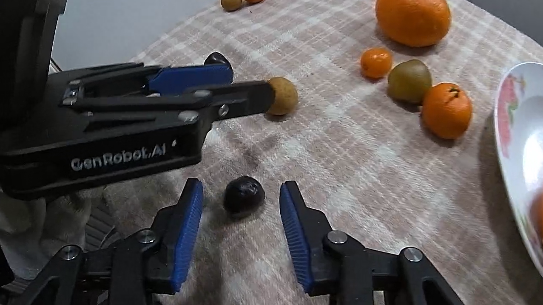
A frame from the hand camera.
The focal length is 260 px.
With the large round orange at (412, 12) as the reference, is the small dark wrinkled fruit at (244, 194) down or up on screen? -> down
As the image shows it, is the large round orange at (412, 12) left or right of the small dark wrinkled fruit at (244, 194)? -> right
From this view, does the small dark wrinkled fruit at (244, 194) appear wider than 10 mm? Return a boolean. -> true
